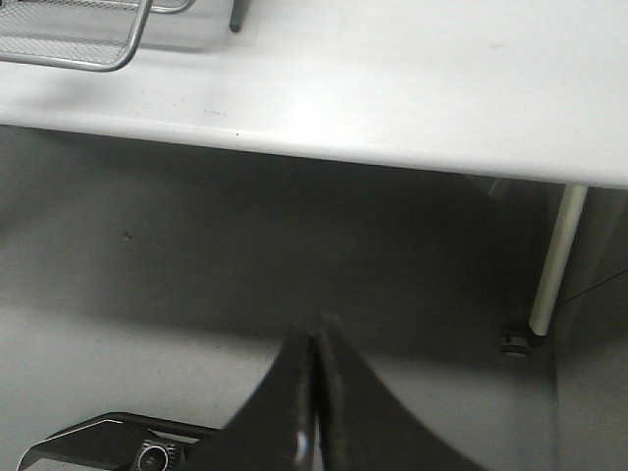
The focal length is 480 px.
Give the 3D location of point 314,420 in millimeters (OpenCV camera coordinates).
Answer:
(1, 35, 88)

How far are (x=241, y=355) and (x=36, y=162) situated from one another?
0.746 m

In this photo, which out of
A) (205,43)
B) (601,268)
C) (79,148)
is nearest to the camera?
(205,43)

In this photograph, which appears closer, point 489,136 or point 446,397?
point 489,136

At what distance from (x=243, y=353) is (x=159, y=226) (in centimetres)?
38.1

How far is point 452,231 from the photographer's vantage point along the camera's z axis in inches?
45.41

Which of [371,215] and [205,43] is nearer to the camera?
[205,43]

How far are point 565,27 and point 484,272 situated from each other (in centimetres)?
74.0

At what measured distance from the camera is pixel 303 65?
1.461 ft

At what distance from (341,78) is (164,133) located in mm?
166

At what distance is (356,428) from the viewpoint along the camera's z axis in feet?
0.226

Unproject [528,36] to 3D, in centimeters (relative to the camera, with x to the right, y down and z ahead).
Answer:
(20.1, -17.3, 45.1)

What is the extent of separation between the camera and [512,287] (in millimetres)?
1097

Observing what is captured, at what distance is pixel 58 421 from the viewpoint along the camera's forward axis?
40.47 inches

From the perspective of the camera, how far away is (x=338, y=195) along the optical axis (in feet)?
3.945

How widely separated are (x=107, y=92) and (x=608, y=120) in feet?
1.435

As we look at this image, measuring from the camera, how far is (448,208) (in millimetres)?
1175

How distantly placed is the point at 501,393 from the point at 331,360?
1057 millimetres

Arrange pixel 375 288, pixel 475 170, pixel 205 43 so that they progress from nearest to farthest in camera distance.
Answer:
pixel 475 170, pixel 205 43, pixel 375 288

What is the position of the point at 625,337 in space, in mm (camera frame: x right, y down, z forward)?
(443, 159, 687)

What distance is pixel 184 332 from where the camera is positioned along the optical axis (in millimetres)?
1099

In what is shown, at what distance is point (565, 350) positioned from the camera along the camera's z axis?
36.66 inches
